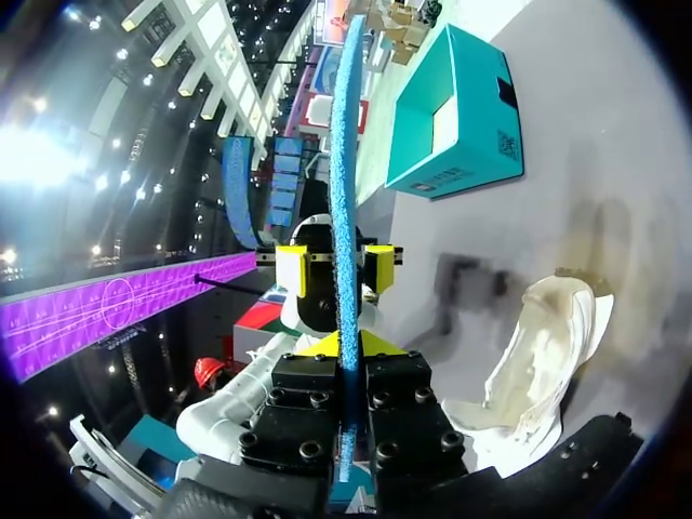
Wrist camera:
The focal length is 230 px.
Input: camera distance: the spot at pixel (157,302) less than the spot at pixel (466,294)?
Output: no
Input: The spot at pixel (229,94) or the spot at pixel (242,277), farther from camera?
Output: the spot at pixel (242,277)
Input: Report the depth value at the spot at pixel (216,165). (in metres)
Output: approximately 6.36 meters
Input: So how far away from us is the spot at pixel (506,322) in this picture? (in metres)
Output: approximately 0.28 meters
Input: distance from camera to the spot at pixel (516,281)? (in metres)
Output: approximately 0.28 meters
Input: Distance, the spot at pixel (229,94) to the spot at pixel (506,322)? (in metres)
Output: approximately 8.28 meters
